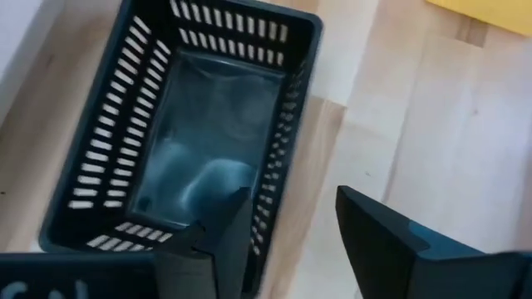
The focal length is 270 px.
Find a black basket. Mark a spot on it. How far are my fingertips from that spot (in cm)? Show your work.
Where the fingertips would meet: at (293, 199), depth: about 11.0 cm
Black basket: at (185, 136), depth: about 19.4 cm
Forward = object depth - fingertip depth = 19.4 - 11.0 = 8.4 cm
Right of the fingertips: about -7.0 cm
Down from the fingertips: about -3.0 cm
Straight-line distance = sqrt(forward^2 + right^2 + down^2) = sqrt(8.4^2 + (-7.0)^2 + (-3.0)^2) = 11.3 cm
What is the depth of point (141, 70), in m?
0.173
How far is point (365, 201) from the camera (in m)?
0.089
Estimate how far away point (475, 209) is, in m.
0.191
